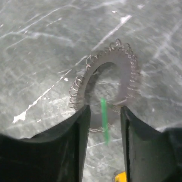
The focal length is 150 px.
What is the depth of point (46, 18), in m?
0.32
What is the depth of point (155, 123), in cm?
26.3
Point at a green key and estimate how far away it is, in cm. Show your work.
Location: (105, 125)
Edge pixels: (103, 98), (106, 144)
Size in pixels = sqrt((106 - 103)^2 + (144 - 98)^2) = 46 px
Real size ≈ 8.6 cm
Depth = focal length * real size / size in pixels = 150 * 8.6 / 46 = 28.0 cm
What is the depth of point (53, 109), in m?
0.30
